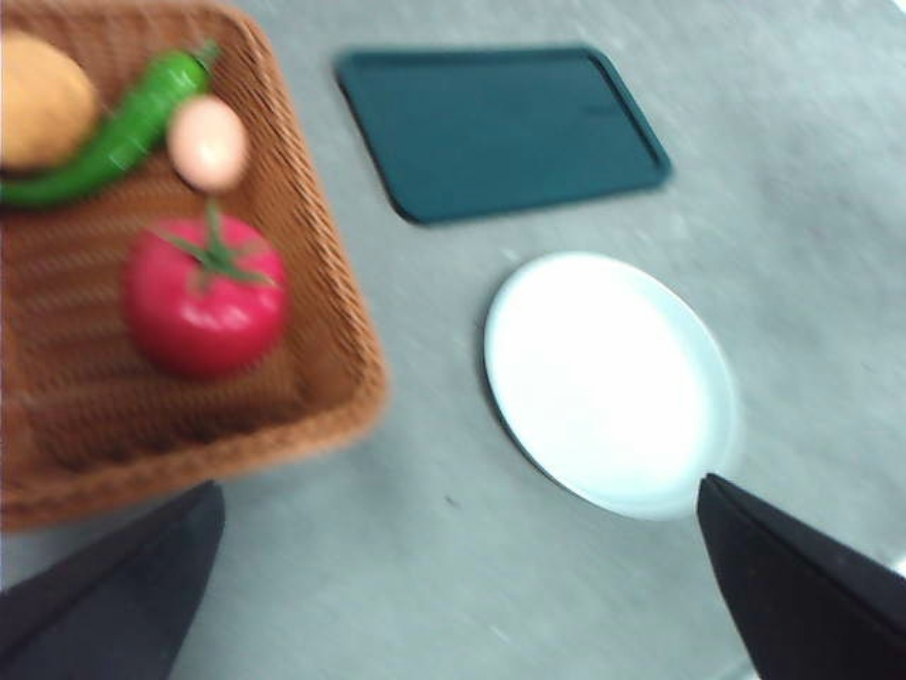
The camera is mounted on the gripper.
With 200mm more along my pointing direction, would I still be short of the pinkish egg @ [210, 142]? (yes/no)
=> yes
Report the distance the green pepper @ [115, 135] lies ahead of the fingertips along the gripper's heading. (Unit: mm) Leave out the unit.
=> 285
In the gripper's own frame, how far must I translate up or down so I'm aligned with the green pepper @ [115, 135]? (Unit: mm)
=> 52 up
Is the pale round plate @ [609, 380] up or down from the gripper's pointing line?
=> down
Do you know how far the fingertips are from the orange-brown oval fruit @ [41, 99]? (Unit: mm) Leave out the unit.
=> 334
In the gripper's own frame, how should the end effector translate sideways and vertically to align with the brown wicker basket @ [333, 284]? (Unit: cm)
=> 7.1 to the left, 2.2 down
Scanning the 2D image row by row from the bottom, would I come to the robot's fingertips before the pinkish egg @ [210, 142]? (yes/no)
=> yes
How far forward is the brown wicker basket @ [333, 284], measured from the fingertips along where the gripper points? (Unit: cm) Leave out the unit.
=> 23.1
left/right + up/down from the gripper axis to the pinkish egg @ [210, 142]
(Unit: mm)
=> 149 to the left, 47 up
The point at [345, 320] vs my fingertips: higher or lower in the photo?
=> higher
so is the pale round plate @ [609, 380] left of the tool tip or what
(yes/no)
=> no
